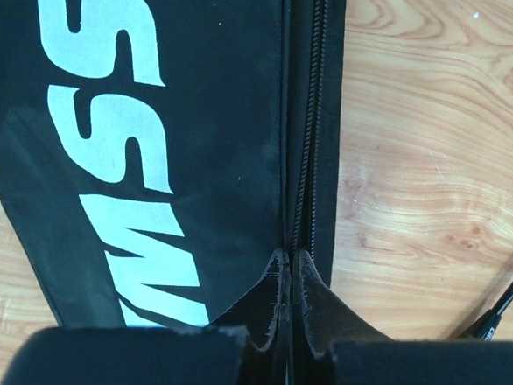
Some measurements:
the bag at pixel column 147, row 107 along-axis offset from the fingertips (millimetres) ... 77
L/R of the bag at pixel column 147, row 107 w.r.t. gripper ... left
